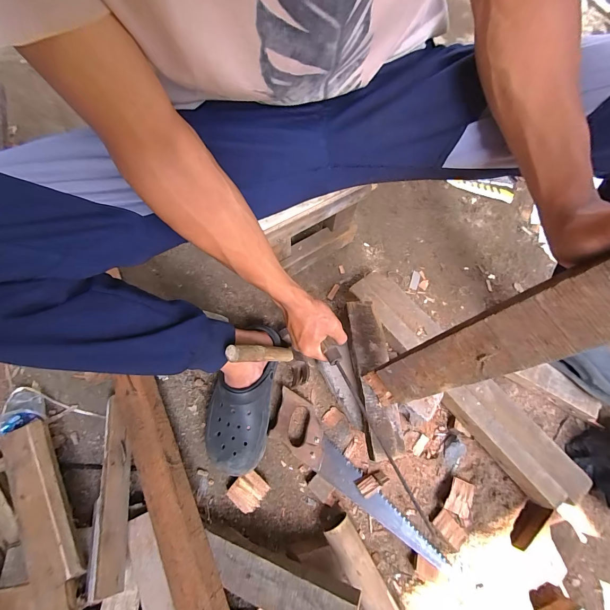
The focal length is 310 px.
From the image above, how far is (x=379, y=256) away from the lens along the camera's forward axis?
0.78 metres

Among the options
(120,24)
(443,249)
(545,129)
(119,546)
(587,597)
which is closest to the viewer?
(120,24)

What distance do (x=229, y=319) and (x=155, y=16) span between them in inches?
21.95

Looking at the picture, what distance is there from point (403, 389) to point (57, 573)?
1.850 feet

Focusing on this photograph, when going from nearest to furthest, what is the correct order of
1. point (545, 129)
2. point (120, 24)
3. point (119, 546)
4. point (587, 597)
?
point (120, 24) < point (545, 129) < point (119, 546) < point (587, 597)

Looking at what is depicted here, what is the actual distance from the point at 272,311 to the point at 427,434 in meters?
0.42

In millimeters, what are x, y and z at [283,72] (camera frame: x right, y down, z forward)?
(-18, -195, 261)

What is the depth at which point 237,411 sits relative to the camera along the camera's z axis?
0.55 meters

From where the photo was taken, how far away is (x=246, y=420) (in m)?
0.55

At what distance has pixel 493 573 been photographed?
545 millimetres

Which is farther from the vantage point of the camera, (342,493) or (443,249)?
(443,249)

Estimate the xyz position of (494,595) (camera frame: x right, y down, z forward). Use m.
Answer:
(0.326, 0.500, 0.533)

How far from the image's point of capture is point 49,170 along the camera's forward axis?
0.28 m

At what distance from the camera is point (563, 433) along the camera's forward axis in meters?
0.64

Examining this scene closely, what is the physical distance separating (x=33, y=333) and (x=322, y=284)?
0.54 metres

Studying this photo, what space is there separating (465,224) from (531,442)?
1.775ft

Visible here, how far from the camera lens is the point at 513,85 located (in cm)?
28.4

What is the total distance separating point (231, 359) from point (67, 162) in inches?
12.12

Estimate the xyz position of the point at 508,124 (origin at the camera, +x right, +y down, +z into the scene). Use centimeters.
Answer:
(19.8, -17.5, 30.1)

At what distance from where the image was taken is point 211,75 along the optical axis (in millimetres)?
248

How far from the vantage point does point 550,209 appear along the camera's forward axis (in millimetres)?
277

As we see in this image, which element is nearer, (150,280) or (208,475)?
(208,475)

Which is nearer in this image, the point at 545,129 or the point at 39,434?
the point at 545,129
